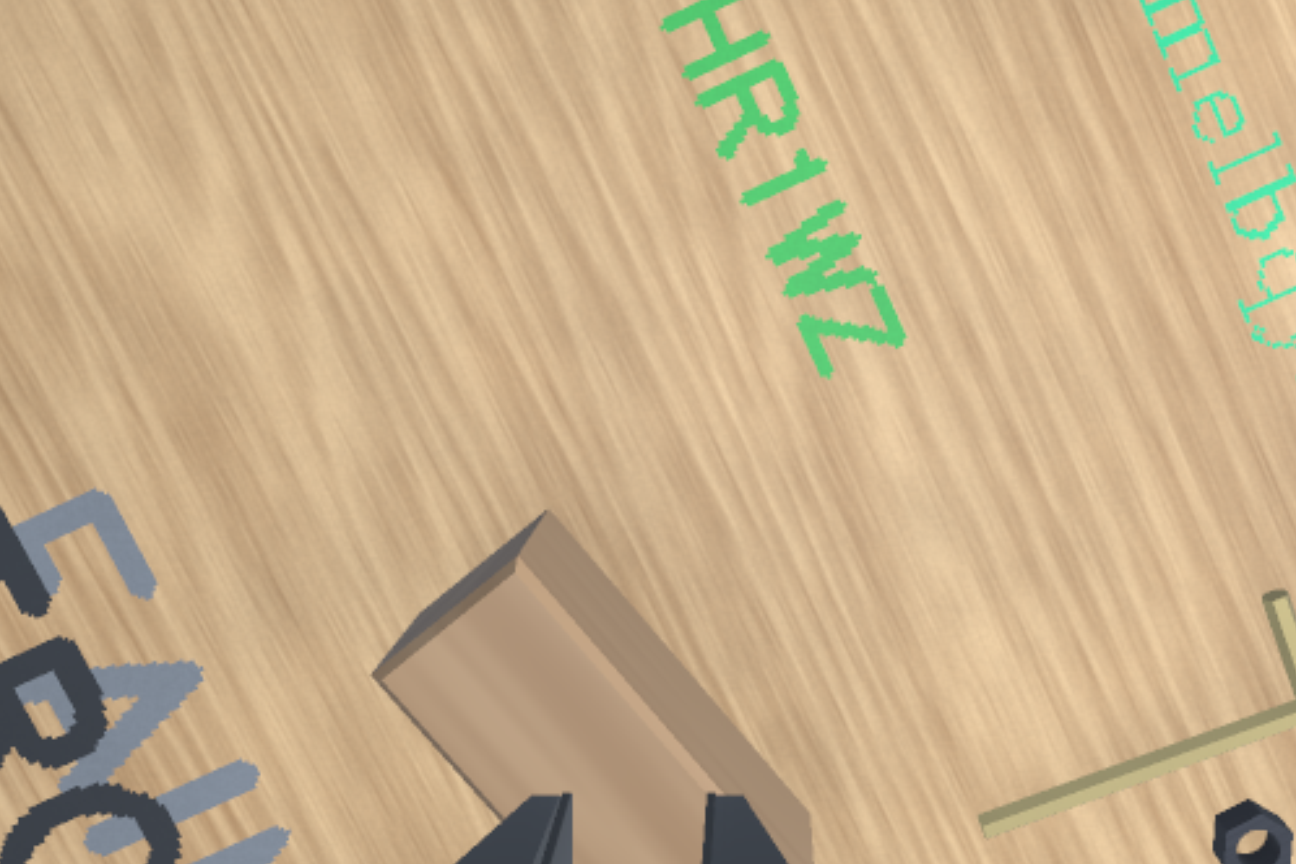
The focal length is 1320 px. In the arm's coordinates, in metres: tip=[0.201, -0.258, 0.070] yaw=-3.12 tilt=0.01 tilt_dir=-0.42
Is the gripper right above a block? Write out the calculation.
Block: pixel (589, 727)
Spot straight below the gripper: (679, 619)
Offset right in the picture: about -0.009 m
Offset up in the picture: about -0.005 m
Picture right, in the arm's axes = (cos(yaw), sin(yaw)) = (cos(-3.12), sin(-3.12)) = (-1.000, -0.022)
Picture up, in the arm's axes = (-sin(yaw), cos(yaw)) = (0.022, -1.000)
Move = offset right * picture right + offset up * picture up = -0.009 * (-1.000, -0.022) + (-0.005) * (0.022, -1.000) = (0.009, 0.005) m
Goal = tip + move = (0.201, -0.258) + (0.009, 0.005) = (0.210, -0.253) m
Distance to move = sqrt(0.009^2 + 0.005^2) = 0.010 m
Lined up (within 0.02 m)? 0.010 < 0.02, so yes
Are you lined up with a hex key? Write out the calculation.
Hex key: pixel (1190, 748)
Spot straight below the gripper: (679, 619)
Offset right in the picture: about 0.074 m
Offset up in the picture: about -0.017 m
Picture right, in the arm's axes = (cos(yaw), sin(yaw)) = (cos(-3.12), sin(-3.12)) = (-1.000, -0.022)
Picture up, in the arm's axes = (-sin(yaw), cos(yaw)) = (0.022, -1.000)
Move = offset right * picture right + offset up * picture up = 0.074 * (-1.000, -0.022) + (-0.017) * (0.022, -1.000) = (-0.074, 0.015) m
Goal = tip + move = (0.201, -0.258) + (-0.074, 0.015) = (0.127, -0.243) m
Distance to move = sqrt((-0.074)^2 + 0.015^2) = 0.076 m
Lined up (within 0.02 m)? 0.076 >= 0.02, so no
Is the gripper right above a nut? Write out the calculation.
Nut: pixel (1260, 860)
Spot straight below the gripper: (679, 619)
Offset right in the picture: about 0.085 m
Offset up in the picture: about -0.034 m
Picture right, in the arm's axes = (cos(yaw), sin(yaw)) = (cos(-3.12), sin(-3.12)) = (-1.000, -0.022)
Picture up, in the arm's axes = (-sin(yaw), cos(yaw)) = (0.022, -1.000)
Move = offset right * picture right + offset up * picture up = 0.085 * (-1.000, -0.022) + (-0.034) * (0.022, -1.000) = (-0.086, 0.032) m
Goal = tip + move = (0.201, -0.258) + (-0.086, 0.032) = (0.115, -0.226) m
Distance to move = sqrt((-0.086)^2 + 0.032^2) = 0.092 m
Lined up (within 0.02 m)? 0.092 >= 0.02, so no
